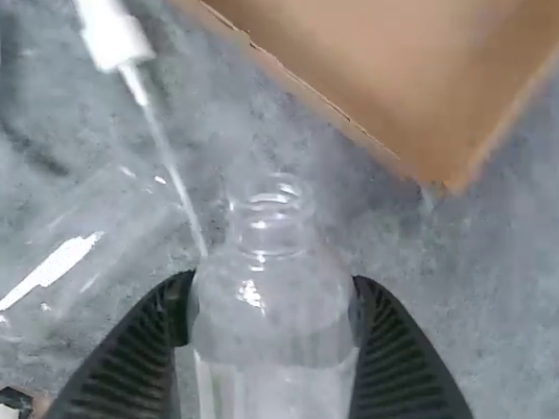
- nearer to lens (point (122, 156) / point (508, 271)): point (122, 156)
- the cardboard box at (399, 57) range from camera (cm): 24
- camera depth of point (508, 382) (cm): 28
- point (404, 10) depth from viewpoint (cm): 24
